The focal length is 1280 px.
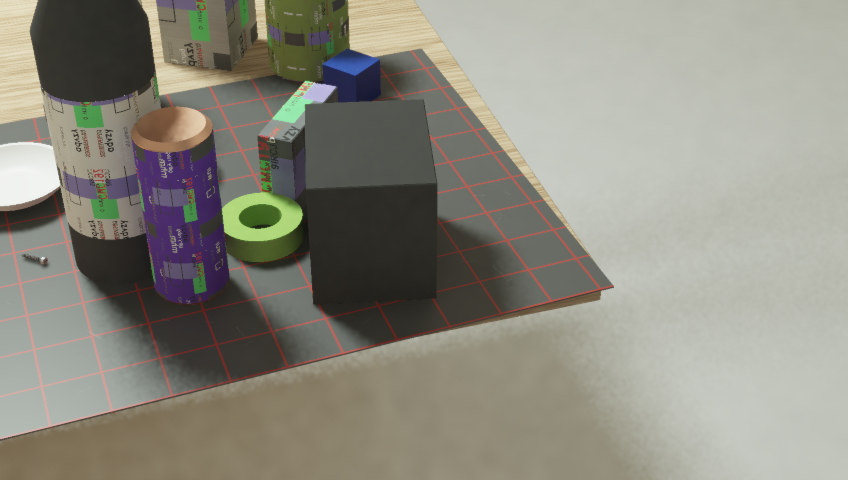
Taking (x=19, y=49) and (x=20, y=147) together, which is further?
(x=19, y=49)

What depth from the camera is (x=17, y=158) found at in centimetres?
102.7

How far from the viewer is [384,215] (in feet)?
2.798

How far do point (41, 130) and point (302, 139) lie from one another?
26.4 cm

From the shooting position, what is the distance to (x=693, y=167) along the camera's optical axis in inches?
88.11

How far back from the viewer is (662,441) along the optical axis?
66.96 inches

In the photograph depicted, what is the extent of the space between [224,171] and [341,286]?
199 millimetres

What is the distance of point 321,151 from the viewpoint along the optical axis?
872mm

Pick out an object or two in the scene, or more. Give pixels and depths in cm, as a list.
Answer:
- block (353, 76): 108.7 cm
- can (181, 204): 83.8 cm

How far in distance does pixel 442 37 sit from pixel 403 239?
1814 millimetres

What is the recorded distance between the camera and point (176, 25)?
3.782ft

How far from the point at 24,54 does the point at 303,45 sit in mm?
278

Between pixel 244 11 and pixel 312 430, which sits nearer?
pixel 244 11

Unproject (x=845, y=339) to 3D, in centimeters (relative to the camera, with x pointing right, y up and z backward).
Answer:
(61.7, -14.6, -186.8)

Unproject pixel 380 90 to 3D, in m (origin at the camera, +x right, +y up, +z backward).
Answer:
(-0.038, 0.132, -1.127)

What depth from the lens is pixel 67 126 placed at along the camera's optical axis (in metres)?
0.838

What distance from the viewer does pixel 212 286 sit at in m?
0.887
